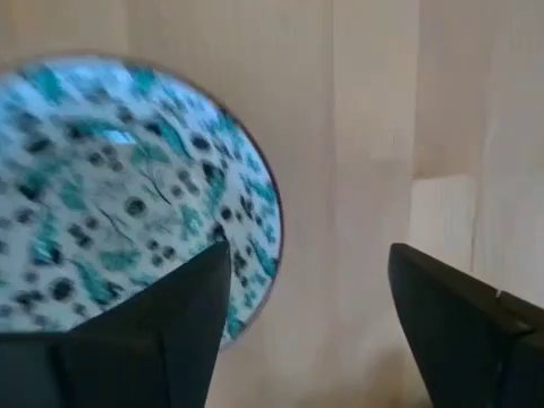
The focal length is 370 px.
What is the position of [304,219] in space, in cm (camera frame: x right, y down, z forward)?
(1.6, 0.8, 18.5)

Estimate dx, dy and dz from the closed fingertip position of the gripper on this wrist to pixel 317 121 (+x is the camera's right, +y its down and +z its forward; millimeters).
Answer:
(10, -58, 68)

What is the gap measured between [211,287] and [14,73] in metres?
0.134

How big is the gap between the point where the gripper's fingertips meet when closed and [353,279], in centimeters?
9.5

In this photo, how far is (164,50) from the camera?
0.159m

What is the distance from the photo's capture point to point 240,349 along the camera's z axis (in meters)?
0.192

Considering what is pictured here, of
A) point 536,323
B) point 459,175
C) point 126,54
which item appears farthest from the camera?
point 459,175

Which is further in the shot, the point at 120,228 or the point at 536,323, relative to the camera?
the point at 120,228

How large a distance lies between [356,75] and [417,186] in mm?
67

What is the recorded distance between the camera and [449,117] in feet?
0.621

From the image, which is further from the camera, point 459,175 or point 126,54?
point 459,175

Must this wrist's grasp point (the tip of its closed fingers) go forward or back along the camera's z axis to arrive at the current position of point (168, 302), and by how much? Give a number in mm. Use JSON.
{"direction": "back", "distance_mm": 42}

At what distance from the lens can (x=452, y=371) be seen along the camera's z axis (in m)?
0.075

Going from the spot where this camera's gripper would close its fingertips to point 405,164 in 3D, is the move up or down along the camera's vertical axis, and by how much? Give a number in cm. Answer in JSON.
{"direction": "up", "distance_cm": 3.9}

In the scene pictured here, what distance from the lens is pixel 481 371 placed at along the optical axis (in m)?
0.066

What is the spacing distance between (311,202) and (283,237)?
0.022m

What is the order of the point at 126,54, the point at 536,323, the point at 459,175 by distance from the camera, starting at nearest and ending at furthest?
the point at 536,323 < the point at 126,54 < the point at 459,175

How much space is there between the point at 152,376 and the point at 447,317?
59mm

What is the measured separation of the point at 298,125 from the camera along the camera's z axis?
0.176 m

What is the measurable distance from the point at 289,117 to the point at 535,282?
18.3 centimetres

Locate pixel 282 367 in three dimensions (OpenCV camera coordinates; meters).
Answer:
(0.006, 0.089, 0.199)

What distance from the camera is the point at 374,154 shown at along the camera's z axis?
0.186m

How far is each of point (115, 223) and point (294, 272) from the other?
3.52 inches

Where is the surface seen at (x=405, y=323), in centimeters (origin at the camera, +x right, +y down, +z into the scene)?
(3.5, 3.2, 9.6)

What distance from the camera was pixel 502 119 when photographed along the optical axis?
19.5 centimetres

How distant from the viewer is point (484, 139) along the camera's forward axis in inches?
7.69
